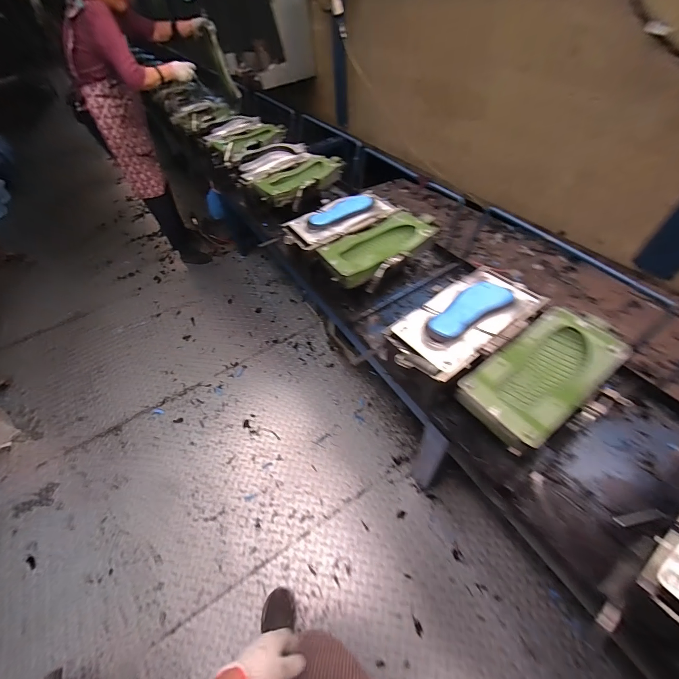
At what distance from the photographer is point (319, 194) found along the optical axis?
59.47 inches

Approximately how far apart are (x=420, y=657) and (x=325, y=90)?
119.33 inches

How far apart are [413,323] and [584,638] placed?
117.7 cm

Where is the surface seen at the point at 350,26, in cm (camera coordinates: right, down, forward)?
(5.8, -158.3, 160.1)

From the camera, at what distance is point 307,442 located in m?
1.481

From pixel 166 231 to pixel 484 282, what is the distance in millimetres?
2308

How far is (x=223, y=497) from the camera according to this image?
1.324 metres

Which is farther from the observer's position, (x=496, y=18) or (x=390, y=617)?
(x=496, y=18)

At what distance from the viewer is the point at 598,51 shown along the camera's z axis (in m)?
1.001

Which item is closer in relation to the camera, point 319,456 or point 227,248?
point 319,456

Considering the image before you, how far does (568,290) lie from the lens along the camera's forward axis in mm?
1141

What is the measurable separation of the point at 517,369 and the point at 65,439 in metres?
1.905

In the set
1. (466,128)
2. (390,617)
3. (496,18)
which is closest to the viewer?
(390,617)

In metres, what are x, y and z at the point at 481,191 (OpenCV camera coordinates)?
(0.717, -0.750, 1.599)

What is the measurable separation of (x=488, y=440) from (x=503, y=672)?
0.834m

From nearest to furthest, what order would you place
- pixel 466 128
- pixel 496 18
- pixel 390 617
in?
1. pixel 390 617
2. pixel 496 18
3. pixel 466 128

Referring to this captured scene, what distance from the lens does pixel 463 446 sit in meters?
0.762

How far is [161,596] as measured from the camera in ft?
3.678

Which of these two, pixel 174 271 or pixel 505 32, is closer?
pixel 505 32

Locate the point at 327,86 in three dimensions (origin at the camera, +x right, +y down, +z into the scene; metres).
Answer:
(-0.083, -1.758, 2.193)

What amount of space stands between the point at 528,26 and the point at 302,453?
1.859 m

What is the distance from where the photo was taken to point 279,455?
1.443 meters

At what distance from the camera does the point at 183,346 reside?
1868 millimetres
